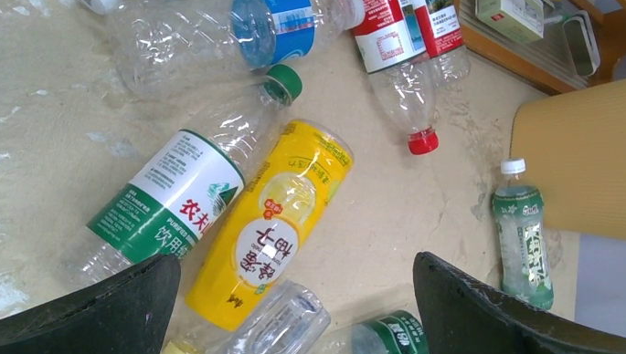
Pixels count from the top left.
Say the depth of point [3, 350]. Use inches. 2.5 inches
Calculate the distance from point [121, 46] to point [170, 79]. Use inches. 1.4 inches
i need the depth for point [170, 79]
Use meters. 0.284 meters
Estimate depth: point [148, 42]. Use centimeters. 25.8 centimeters
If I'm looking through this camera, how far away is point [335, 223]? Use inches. 16.1 inches
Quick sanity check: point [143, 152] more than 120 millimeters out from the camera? yes
